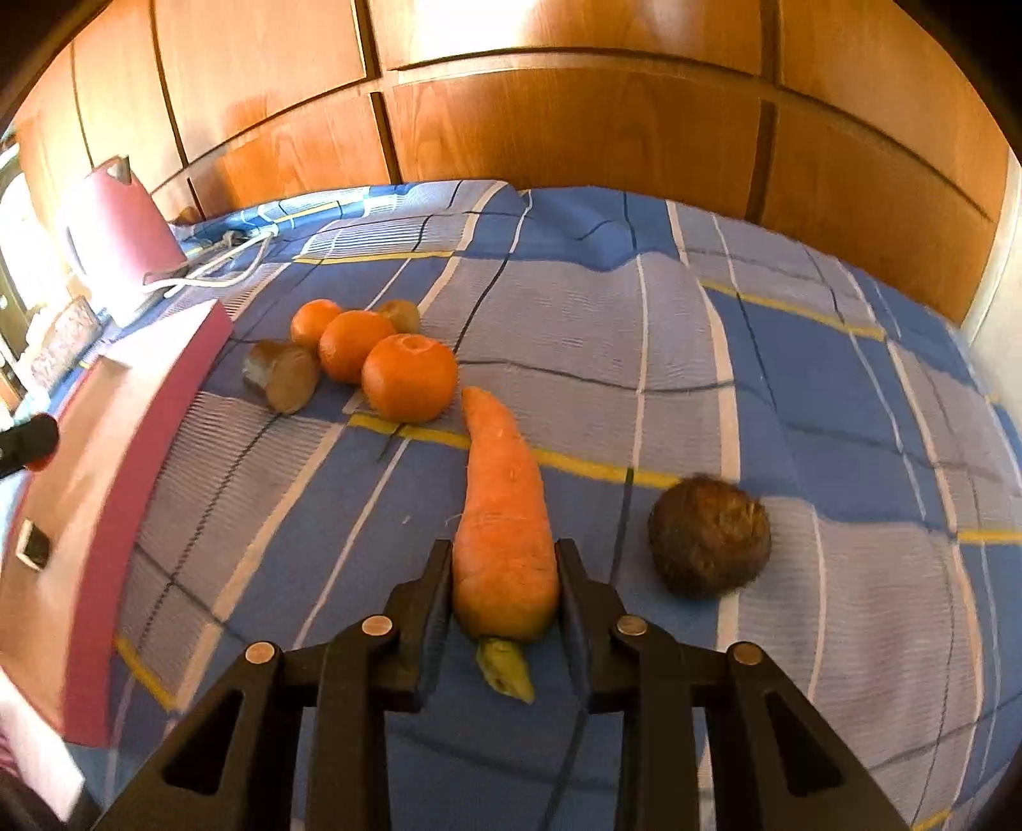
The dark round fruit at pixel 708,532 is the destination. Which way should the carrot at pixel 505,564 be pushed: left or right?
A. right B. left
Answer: A.
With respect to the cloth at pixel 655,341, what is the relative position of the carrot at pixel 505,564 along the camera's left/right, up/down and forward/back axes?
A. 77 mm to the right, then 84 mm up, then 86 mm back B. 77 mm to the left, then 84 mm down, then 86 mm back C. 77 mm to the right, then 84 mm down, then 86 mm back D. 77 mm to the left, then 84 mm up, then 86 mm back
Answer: B.
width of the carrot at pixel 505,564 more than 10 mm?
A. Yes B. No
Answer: A.
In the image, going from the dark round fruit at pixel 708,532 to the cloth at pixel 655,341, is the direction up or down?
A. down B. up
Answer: B.
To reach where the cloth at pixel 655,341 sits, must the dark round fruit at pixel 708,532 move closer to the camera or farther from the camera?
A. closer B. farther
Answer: B.
